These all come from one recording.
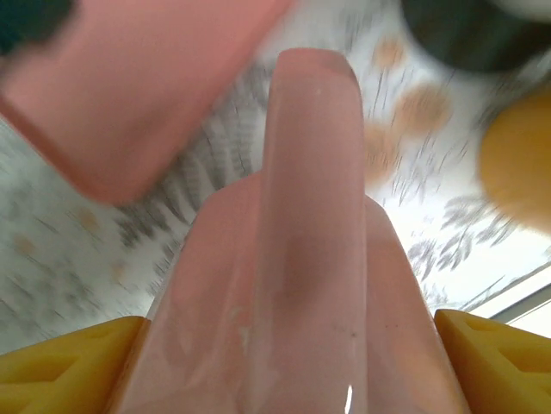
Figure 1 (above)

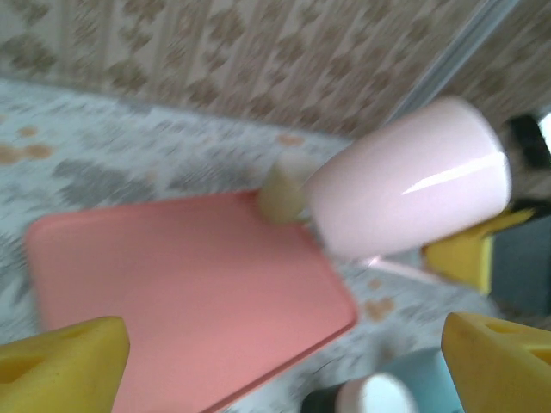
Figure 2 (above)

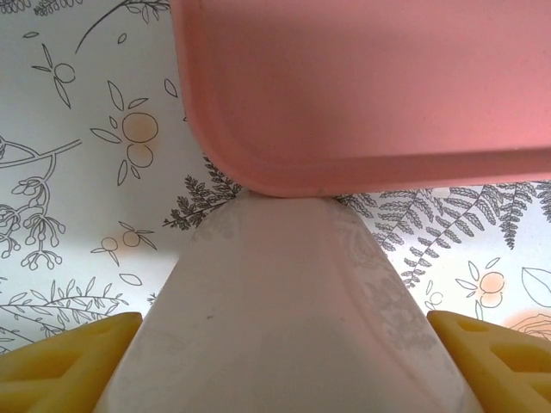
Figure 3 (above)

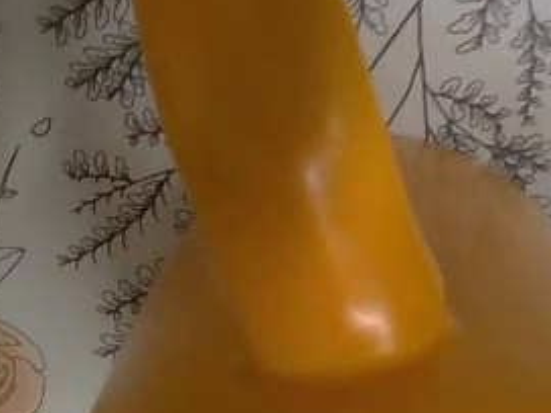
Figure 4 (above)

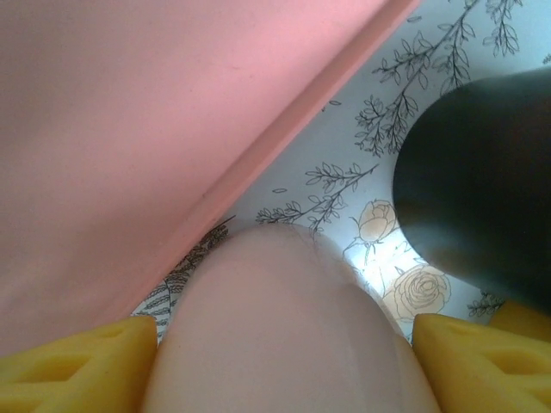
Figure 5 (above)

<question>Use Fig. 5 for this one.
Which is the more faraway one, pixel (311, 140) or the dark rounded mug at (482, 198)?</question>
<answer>Pixel (311, 140)</answer>
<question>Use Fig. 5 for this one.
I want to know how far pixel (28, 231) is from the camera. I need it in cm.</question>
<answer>13.1 centimeters</answer>
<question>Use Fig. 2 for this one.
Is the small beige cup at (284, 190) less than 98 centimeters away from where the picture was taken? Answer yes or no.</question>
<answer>Yes</answer>
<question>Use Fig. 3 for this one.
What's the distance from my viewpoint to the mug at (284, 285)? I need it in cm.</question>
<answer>7.4 centimeters</answer>
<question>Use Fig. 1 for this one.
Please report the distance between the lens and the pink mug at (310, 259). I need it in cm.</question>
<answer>6.8 centimeters</answer>
